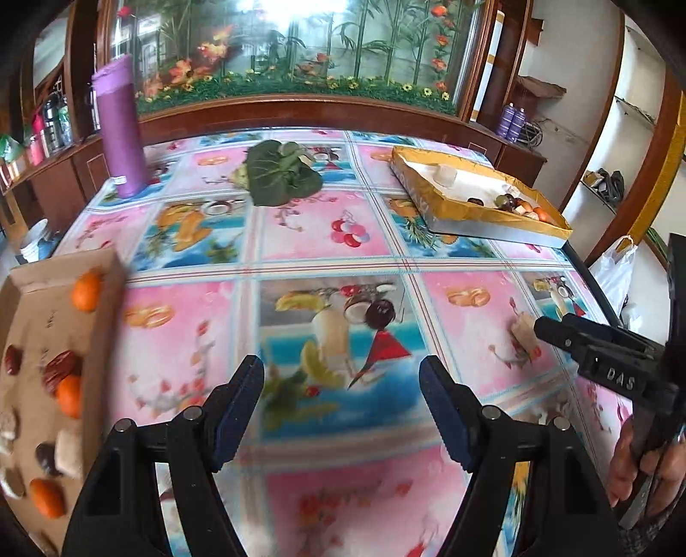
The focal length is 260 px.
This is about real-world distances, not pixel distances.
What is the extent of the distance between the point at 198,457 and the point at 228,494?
0.315ft

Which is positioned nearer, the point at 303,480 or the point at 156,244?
the point at 303,480

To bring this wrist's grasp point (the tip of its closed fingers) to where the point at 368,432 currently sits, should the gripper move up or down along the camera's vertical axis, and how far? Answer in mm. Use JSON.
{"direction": "down", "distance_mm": 55}

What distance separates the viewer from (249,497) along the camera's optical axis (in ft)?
0.360

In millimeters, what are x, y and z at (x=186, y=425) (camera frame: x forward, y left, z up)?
(64, 49, -43)

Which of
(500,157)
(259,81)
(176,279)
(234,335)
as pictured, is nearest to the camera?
(234,335)

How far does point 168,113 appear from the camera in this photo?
774mm

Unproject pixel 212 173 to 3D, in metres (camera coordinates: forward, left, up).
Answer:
(0.333, 0.194, 0.172)

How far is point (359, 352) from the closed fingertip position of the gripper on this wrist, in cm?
5.6

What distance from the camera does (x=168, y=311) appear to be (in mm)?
181

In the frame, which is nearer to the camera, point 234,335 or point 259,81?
point 234,335

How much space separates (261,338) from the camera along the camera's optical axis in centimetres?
18.1

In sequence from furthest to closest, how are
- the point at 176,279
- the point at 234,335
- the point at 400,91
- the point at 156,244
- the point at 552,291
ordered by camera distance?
1. the point at 400,91
2. the point at 552,291
3. the point at 156,244
4. the point at 176,279
5. the point at 234,335

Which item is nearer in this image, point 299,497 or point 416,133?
point 299,497

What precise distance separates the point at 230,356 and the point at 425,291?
0.557 feet

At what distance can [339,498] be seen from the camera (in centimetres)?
11.7

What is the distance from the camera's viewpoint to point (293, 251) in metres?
0.241

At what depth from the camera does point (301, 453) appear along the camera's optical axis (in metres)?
0.134

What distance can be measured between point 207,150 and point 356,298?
38.4cm

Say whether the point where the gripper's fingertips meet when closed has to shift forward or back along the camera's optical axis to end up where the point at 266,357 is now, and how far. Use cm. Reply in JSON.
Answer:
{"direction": "forward", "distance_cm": 4.2}

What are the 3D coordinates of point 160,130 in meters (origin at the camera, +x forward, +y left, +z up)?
(0.819, 0.820, 0.718)

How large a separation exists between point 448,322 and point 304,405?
135 mm

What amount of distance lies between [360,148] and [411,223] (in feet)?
0.675

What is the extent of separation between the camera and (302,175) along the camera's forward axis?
12.63 inches

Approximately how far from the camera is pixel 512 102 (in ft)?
3.129

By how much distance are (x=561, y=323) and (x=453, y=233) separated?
0.178 meters

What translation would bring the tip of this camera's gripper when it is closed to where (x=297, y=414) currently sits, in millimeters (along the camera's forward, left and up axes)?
(19, 27, -44)
